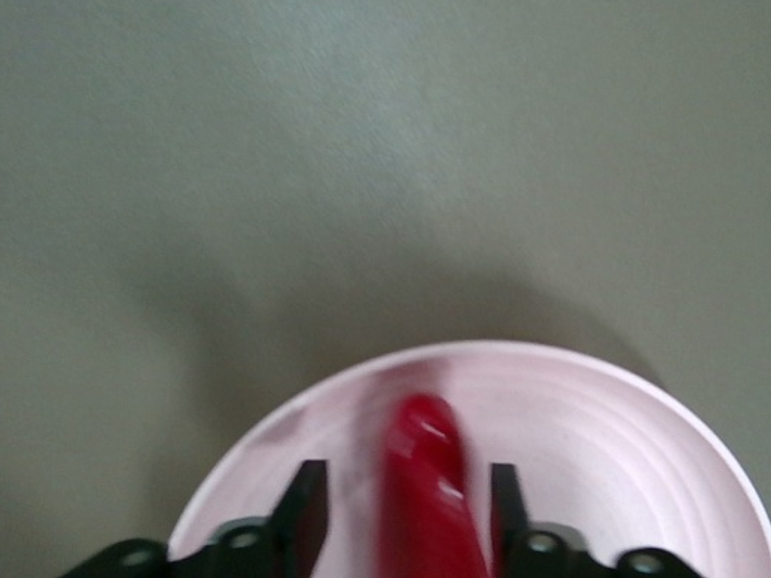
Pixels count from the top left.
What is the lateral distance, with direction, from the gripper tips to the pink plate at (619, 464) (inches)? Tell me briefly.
2.8 inches to the right.
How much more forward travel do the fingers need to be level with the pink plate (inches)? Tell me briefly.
Looks like 1.3 inches.
